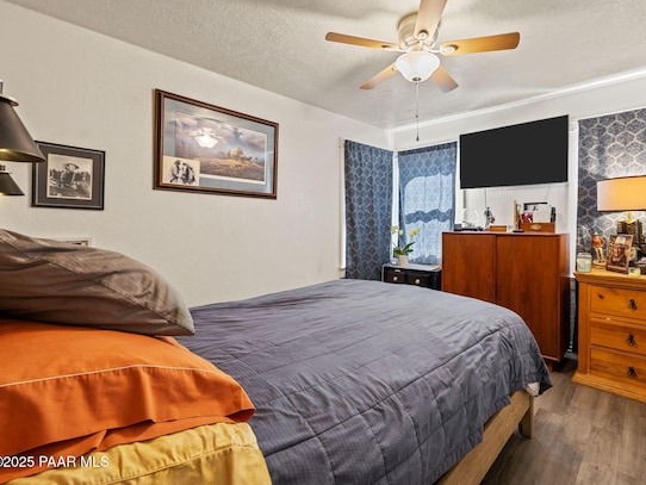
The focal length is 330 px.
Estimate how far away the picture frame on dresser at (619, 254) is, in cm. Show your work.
Endpoints: (622, 234), (617, 272)
Physical size ≈ 32.7 cm
Size in the image = √((622 − 617)² + (272 − 234)²) = 38 px
Depth = focal length × physical size ÷ size in the image = 330 × 32.7 ÷ 38 = 284.0 cm
